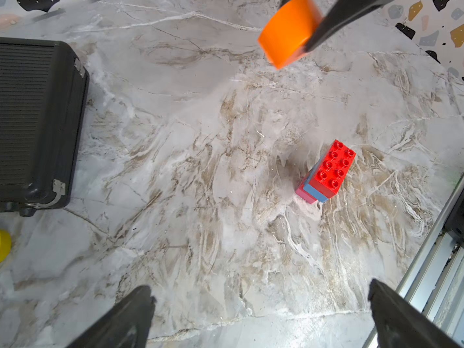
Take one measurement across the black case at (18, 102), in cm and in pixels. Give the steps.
Actual size ~ 20.6 cm
Endpoints: (17, 210), (20, 39)
Size in the image = sqrt((20 - 17)**2 + (210 - 39)**2) = 171 px
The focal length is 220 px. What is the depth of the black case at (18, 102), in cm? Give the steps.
Distance = focal length * actual size / size in the image = 220 * 20.6 / 171 = 26.5 cm
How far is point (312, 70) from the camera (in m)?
0.458
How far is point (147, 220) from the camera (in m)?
0.299
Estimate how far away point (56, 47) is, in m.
0.289
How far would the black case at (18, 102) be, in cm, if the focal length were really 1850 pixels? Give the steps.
Distance = focal length * actual size / size in the image = 1850 * 20.6 / 171 = 222.9 cm
